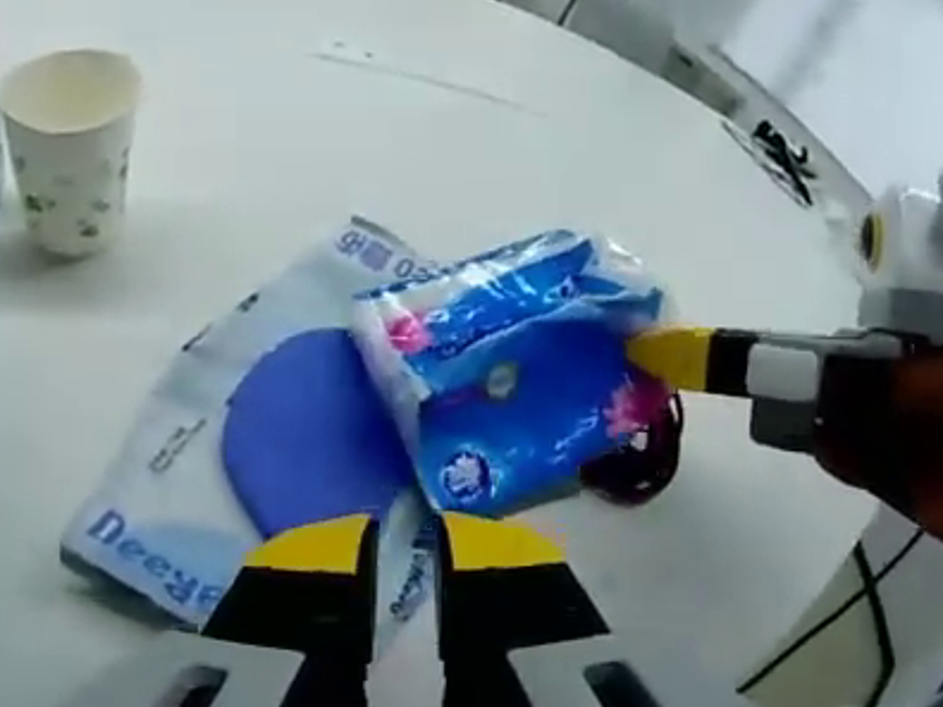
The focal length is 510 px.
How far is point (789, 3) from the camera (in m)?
1.746
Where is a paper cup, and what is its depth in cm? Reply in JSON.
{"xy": [68, 106], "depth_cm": 18.6}
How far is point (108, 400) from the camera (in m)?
0.175
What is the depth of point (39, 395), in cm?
16.2
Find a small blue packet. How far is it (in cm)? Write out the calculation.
Pixel: (509, 383)
Endpoints: (486, 253), (570, 477)
Apparent size = sqrt((570 - 486)^2 + (477 - 253)^2) = 239 px
Real size ≈ 10.7 cm
Distance from the camera = focal length * real size / apparent size = 510 * 10.7 / 239 = 22.8 cm
